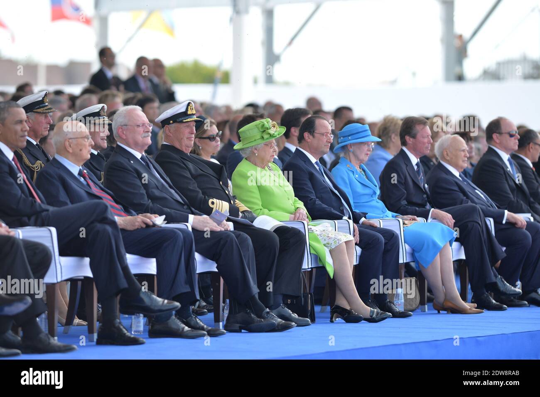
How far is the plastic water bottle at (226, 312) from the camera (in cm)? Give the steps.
Edges: (227, 299), (224, 322)
True size ≈ 14.9 cm
Size in pixels = √((227 − 224)² + (322 − 299)²) = 23 px
Focal length ≈ 1740 px
Depth = focal length × true size ÷ size in pixels = 1740 × 14.9 ÷ 23 = 1127.2 cm
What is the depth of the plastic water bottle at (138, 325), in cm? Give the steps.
Edges: (137, 313), (137, 334)
True size ≈ 12.0 cm
Size in pixels = 334 − 313 = 21 px
Depth = focal length × true size ÷ size in pixels = 1740 × 12.0 ÷ 21 = 994.3 cm
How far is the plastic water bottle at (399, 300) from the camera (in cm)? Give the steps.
Edges: (399, 287), (399, 309)
True size ≈ 16.0 cm
Size in pixels = 309 − 287 = 22 px
Depth = focal length × true size ÷ size in pixels = 1740 × 16.0 ÷ 22 = 1265.5 cm
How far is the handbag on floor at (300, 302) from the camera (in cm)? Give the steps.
Edges: (302, 272), (313, 322)
True size ≈ 33.7 cm
Size in pixels = √((313 − 302)² + (322 − 272)²) = 51 px
Depth = focal length × true size ÷ size in pixels = 1740 × 33.7 ÷ 51 = 1149.8 cm
